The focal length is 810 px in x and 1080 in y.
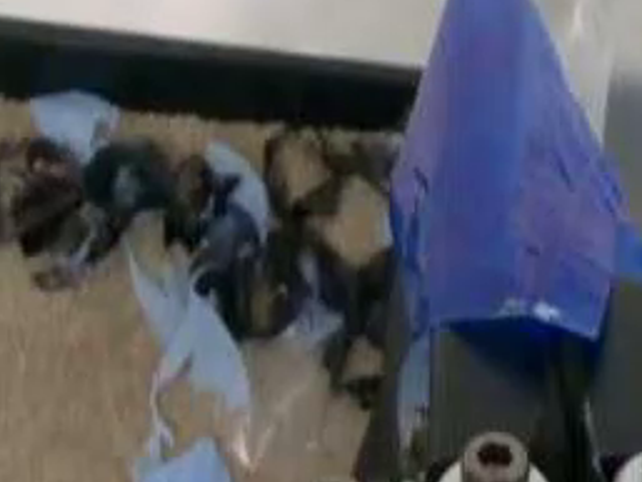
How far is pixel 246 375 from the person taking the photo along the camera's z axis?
1.634 feet

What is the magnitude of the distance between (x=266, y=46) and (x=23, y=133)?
0.156 meters

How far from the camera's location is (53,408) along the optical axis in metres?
0.480

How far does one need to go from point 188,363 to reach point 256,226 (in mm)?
84

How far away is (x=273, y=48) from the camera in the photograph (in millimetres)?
559

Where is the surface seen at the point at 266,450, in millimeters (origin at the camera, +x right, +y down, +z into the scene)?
(-30, 94, 492)

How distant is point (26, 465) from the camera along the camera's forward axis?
463mm

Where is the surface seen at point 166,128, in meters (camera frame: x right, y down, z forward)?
(-0.100, -0.057, 0.570)

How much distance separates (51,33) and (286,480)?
0.249m

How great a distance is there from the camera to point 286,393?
0.509 meters

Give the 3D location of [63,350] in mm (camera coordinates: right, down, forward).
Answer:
(-144, 48, 495)

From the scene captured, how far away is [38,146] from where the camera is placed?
21.31 inches

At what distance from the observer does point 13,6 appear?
0.512m

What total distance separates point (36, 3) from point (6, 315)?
14.0cm

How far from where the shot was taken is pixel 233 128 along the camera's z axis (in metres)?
0.584

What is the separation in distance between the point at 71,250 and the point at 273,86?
155 millimetres

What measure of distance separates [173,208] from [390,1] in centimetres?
17.8

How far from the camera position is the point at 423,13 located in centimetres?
56.6
